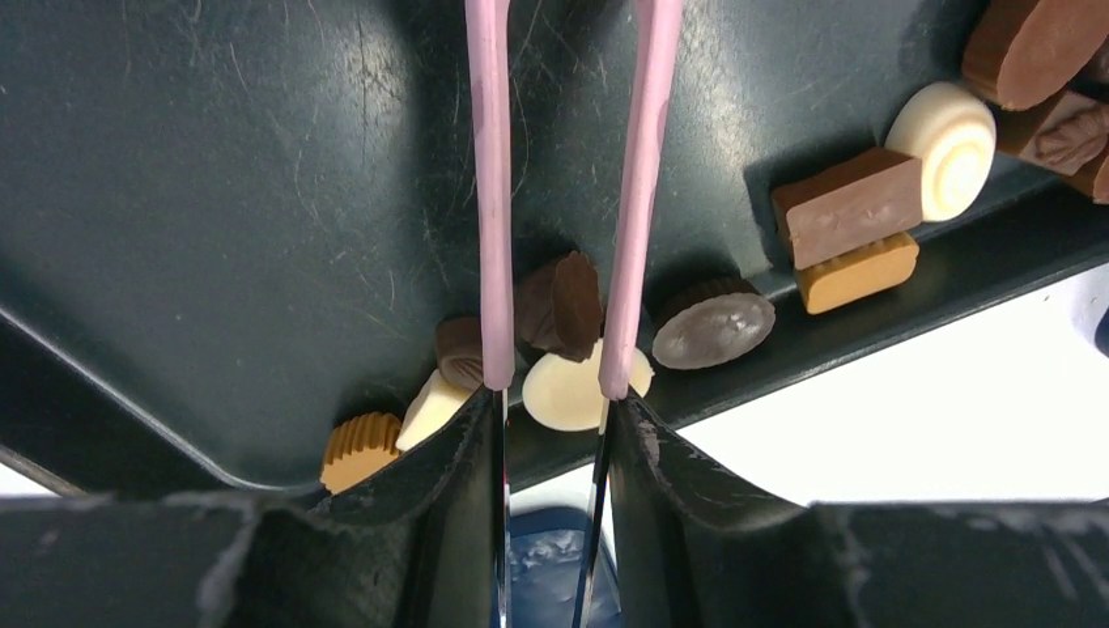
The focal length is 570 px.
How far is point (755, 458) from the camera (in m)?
0.233
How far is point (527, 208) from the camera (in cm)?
15.4
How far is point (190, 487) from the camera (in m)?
0.189
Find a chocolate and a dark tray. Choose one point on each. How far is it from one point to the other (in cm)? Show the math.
Chocolate: at (853, 206), depth: about 14.9 cm
Dark tray: at (241, 212), depth: about 14.4 cm
Offset across the image: about 15.9 cm
Depth offset = 14.9 - 14.4 = 0.5 cm
Distance = sqrt(offset across the image^2 + depth offset^2) = sqrt(15.9^2 + 0.5^2) = 15.9 cm
